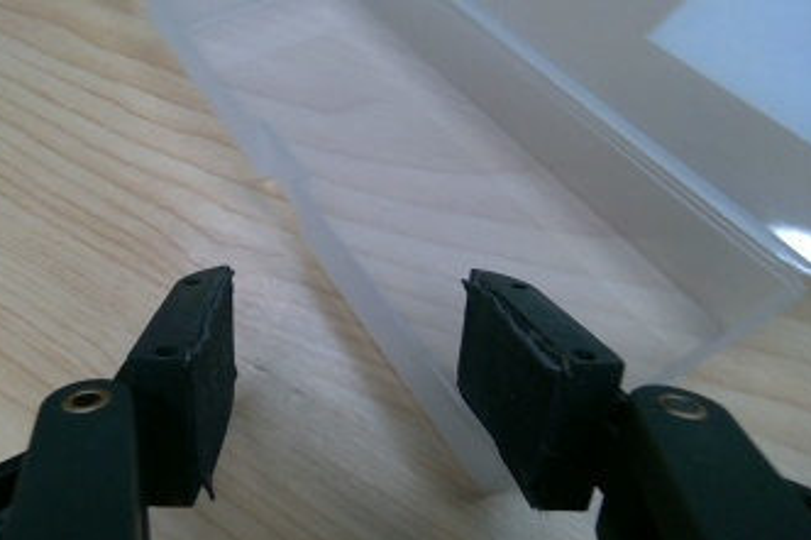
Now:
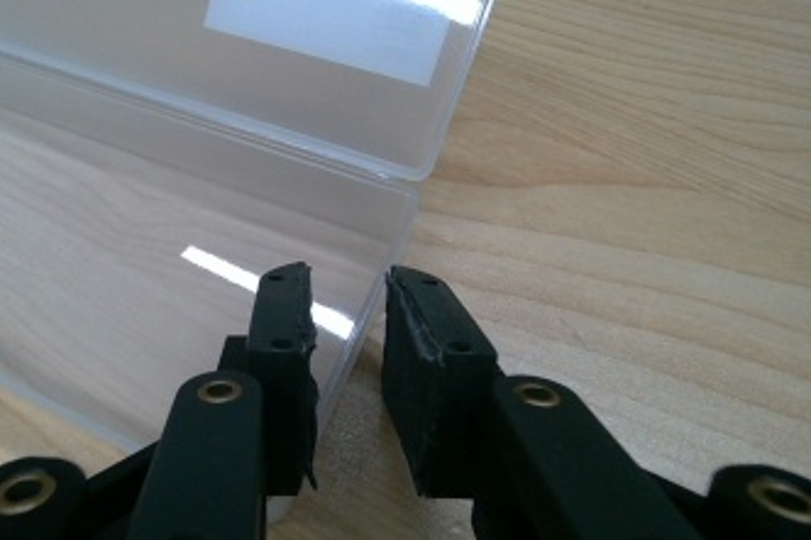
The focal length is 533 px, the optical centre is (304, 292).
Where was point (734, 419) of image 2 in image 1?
out of view
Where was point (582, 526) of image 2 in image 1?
on the gripper
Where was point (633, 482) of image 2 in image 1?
on the gripper
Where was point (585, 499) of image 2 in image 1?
on the gripper
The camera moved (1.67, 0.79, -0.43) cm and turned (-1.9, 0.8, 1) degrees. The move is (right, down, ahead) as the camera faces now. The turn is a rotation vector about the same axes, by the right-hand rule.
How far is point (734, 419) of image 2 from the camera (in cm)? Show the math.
In image 1: out of view, so can't triangulate
Depth by eye ≈ 10.5 cm
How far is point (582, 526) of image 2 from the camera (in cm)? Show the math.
In image 1: it moves with the camera, so can't triangulate
Depth by eye ≈ 4.8 cm
